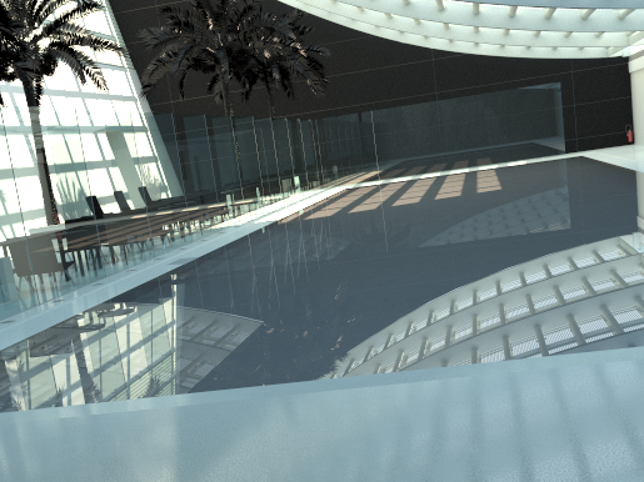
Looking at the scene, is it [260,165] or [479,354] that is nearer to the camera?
[479,354]

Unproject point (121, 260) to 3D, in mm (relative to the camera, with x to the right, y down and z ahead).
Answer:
(-3391, 329, 18629)

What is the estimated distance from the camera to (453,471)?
490cm

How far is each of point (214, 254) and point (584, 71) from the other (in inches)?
1074

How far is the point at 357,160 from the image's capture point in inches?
1726

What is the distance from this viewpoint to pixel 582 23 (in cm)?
3129

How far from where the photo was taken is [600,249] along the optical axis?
503 inches

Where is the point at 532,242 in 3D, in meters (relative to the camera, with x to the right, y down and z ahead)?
(2.71, 0.05, 14.44)

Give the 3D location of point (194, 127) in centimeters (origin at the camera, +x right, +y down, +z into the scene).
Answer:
(-282, -243, 2482)

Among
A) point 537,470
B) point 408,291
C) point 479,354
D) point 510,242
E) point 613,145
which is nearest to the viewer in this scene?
point 537,470

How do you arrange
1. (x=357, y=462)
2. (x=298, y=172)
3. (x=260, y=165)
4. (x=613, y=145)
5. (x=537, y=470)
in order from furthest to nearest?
(x=613, y=145) > (x=298, y=172) > (x=260, y=165) > (x=357, y=462) > (x=537, y=470)

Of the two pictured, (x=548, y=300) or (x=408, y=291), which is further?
(x=408, y=291)

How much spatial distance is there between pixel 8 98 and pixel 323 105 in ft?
52.2

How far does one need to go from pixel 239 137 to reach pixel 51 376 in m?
20.5

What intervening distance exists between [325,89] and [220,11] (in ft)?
40.8

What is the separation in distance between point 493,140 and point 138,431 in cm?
3765

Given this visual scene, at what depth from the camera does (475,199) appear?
82.0 ft

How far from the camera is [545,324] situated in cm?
854

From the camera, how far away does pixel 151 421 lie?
6.75 metres

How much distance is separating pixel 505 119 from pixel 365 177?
5667 mm

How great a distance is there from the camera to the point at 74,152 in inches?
676

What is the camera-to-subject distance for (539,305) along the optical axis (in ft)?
31.0

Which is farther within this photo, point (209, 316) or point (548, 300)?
point (209, 316)
